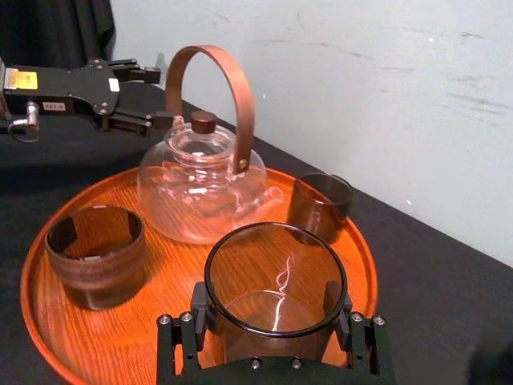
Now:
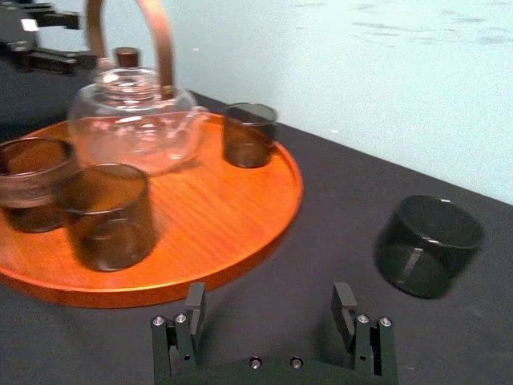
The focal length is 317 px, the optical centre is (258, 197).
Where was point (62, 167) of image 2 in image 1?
[130, 250]
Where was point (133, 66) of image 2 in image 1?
[207, 133]
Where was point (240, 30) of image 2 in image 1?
[316, 83]
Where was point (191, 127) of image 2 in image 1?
[263, 204]
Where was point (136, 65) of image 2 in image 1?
[210, 132]
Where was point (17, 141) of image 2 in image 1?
[86, 209]
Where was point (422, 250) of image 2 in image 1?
out of view
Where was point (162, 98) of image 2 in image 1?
[235, 171]
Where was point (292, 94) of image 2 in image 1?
[365, 156]
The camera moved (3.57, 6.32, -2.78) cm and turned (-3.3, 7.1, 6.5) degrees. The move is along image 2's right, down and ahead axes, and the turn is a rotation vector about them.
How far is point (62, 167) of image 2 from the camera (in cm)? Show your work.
Match in image 1: (130, 250)
Lens distortion: small
Without the rotation = (130, 250) rotated by (3.3, -7.1, -6.5) degrees = (90, 251)
Parallax in y = 251 - 167 = 84 px
Pixels from centre = 251 - 197 = 54 px
Depth = (focal length * move down - pixels from centre * move ahead) / parallax = (317 * 6.32 - 54 * (-2.78)) / 84 = (2003.44 - (-150.12)) / 84 = 2153.56 / 84 = 25.6 cm
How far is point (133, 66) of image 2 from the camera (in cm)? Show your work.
Match in image 1: (207, 133)
Lens distortion: small
Without the rotation = (207, 133) rotated by (3.3, -7.1, -6.5) degrees = (156, 120)
Parallax in y = 120 - 66 = 54 px
Pixels from centre = 120 - 197 = -77 px
Depth = (focal length * move down - pixels from centre * move ahead) / parallax = (317 * 6.32 - (-77) * (-2.78)) / 54 = (2003.44 - 214.06) / 54 = 1789.38 / 54 = 33.1 cm
